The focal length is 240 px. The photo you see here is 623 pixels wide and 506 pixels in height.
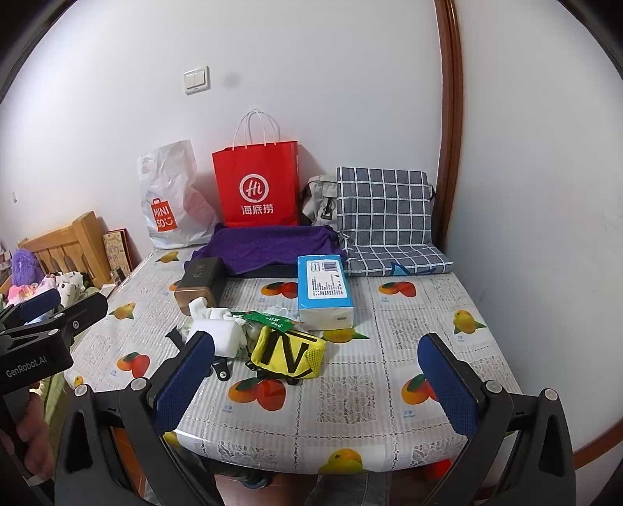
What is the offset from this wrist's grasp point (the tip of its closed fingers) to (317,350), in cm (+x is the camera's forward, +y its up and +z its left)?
(19.7, -8.6, 0.0)

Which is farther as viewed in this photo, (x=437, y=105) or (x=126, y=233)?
(x=126, y=233)

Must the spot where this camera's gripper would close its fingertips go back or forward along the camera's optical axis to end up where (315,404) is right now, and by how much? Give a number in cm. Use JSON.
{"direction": "forward", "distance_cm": 15.5}

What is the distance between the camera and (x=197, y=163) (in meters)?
0.685

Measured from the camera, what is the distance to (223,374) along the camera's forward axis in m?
0.319

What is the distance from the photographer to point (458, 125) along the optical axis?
56.2 cm

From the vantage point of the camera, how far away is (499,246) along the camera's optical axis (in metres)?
0.488

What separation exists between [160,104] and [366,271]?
2.822 ft

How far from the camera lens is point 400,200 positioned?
61.1cm

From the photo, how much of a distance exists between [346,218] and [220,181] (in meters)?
0.376

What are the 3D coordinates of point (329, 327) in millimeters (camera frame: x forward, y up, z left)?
(398, -106, -23)

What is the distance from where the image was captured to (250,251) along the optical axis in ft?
2.080

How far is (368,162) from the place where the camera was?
2.318 ft

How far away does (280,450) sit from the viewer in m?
0.226

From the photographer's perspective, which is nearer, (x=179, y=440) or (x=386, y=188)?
(x=179, y=440)

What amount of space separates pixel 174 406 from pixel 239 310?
0.399 meters

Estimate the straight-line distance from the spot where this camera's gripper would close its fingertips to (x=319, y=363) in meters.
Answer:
0.226

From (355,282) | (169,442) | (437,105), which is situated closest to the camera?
(169,442)

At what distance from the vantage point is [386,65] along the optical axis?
521 mm

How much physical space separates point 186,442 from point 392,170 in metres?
0.739

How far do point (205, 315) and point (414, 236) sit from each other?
551 millimetres

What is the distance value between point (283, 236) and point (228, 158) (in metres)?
0.280

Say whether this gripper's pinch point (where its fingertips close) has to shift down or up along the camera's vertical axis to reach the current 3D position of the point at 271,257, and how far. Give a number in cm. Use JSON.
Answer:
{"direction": "up", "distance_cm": 5.5}

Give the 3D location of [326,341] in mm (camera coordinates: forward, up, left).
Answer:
(378, -126, -17)

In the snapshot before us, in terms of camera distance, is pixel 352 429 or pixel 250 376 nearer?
pixel 352 429

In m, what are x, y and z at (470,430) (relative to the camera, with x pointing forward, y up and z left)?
(0.053, -0.055, -0.051)

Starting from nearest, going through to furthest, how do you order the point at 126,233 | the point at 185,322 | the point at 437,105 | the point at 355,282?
1. the point at 185,322
2. the point at 355,282
3. the point at 437,105
4. the point at 126,233
